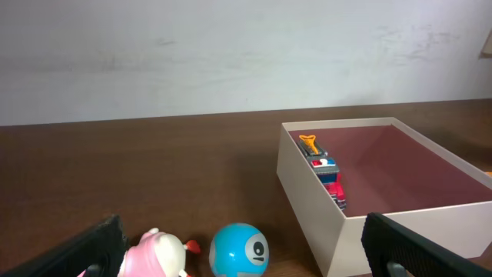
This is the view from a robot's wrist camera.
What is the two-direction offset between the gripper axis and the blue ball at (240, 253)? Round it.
1 cm left, then 12 cm down.
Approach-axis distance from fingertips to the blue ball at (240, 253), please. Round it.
Approximately 9 cm.
